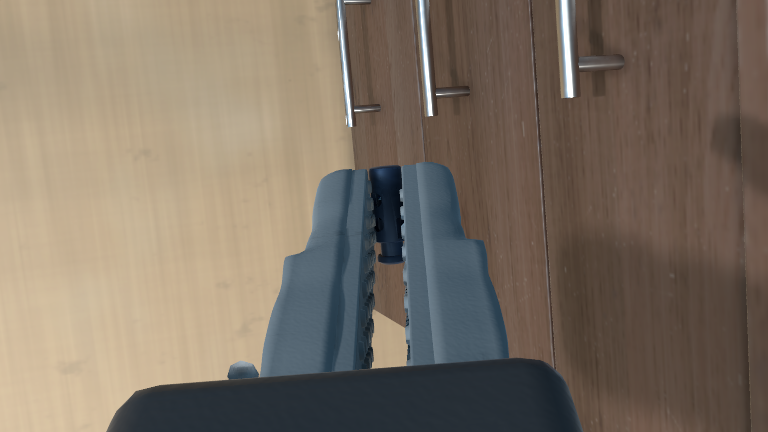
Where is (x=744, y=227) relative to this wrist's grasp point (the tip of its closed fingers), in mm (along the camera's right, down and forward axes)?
(182, 10, 202)

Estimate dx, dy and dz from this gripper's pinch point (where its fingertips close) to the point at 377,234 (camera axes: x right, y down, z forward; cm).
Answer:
(-0.2, 0.8, -0.1)

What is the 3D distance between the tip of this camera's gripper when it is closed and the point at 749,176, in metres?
0.266

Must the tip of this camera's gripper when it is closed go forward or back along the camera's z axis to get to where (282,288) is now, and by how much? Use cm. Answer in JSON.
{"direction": "back", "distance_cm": 4.6}

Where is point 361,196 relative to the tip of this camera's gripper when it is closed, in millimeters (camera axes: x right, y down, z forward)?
(-6, 0, -17)

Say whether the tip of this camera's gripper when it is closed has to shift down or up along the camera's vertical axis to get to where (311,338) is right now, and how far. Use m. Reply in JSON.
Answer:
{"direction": "down", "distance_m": 0.022}

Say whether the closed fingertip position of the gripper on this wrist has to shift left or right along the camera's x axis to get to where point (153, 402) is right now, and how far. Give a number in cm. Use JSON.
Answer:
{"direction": "left", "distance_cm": 1.6}

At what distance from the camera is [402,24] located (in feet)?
2.597

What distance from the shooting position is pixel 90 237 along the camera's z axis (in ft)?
3.199

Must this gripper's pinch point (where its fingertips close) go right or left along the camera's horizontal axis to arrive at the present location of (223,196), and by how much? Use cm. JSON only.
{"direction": "left", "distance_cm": 22.7}

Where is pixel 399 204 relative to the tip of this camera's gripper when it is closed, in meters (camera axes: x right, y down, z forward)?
(0.003, 0.001, -0.003)

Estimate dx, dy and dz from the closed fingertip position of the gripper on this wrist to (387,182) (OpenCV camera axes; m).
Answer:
(0.000, -0.004, -0.004)

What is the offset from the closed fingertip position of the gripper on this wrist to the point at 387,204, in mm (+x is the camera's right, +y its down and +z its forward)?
(0, 1, -4)

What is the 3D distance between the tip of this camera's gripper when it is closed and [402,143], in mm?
671

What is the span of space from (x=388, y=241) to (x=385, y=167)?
0.66 inches

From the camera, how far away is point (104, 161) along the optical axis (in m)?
0.974

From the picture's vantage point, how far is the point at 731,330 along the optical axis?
40.3 centimetres

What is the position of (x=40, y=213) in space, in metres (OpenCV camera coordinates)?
(-0.447, -0.003, 0.952)
